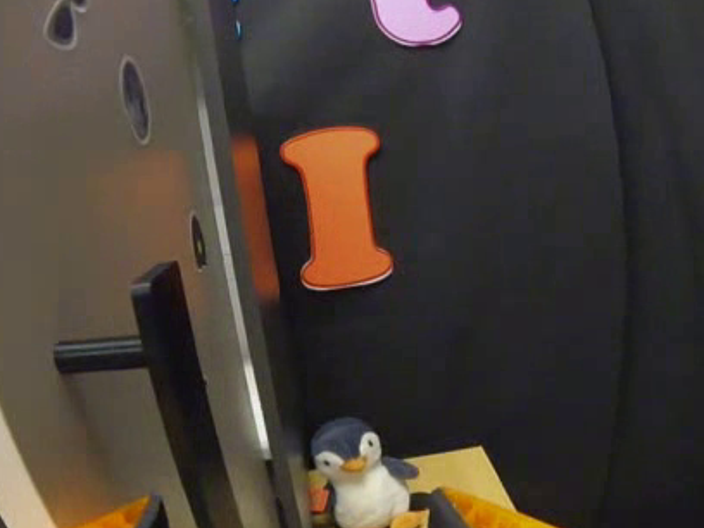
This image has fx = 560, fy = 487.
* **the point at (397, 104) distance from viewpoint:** 89.6 centimetres
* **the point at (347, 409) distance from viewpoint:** 100.6 centimetres
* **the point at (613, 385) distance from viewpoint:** 98.8 centimetres
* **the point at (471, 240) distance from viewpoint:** 94.3 centimetres
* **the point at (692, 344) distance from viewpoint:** 87.9 centimetres
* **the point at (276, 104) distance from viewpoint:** 89.5 centimetres
